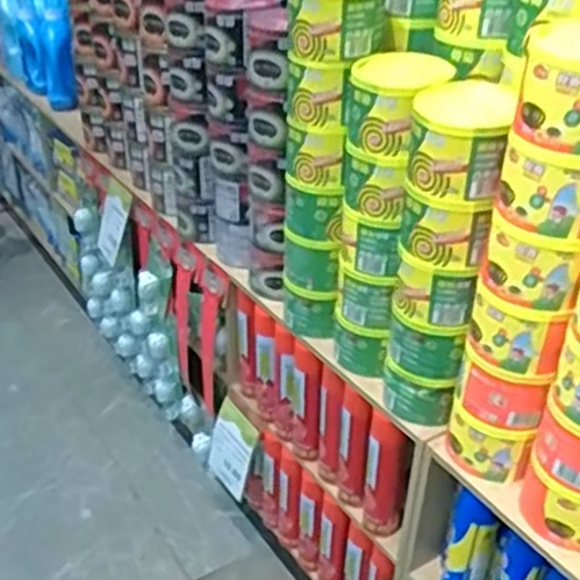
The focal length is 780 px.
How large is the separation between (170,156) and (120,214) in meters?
0.416

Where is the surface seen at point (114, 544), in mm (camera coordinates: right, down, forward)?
(-475, 690, 2042)

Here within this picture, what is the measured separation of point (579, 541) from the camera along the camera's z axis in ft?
3.479

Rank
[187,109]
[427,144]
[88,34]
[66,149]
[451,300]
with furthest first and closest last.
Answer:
1. [66,149]
2. [88,34]
3. [187,109]
4. [451,300]
5. [427,144]

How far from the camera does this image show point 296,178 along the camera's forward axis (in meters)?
1.330

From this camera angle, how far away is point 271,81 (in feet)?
4.408

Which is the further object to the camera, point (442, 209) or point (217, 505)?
point (217, 505)

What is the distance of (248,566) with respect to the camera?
2.007m

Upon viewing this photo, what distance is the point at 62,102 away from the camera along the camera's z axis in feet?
9.055

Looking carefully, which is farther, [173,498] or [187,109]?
[173,498]

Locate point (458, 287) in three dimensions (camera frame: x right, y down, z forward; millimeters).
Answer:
(234, -2, 1107)

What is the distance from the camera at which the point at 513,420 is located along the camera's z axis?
110.9 cm

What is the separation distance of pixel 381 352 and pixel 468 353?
238 mm

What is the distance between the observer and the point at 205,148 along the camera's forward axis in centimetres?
167.1

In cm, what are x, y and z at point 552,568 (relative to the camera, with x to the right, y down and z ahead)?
(37.2, 39.7, 111.3)

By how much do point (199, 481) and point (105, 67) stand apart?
118.6cm

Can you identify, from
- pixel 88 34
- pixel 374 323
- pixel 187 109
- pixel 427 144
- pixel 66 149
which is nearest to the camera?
pixel 427 144

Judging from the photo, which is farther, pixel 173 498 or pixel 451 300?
pixel 173 498

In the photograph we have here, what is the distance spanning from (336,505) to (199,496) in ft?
2.307

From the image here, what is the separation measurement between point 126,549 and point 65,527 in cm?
18.9

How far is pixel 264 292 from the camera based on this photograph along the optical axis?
1.583 meters

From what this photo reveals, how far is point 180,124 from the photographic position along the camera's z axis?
5.520 feet

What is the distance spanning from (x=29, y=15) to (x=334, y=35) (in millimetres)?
1801
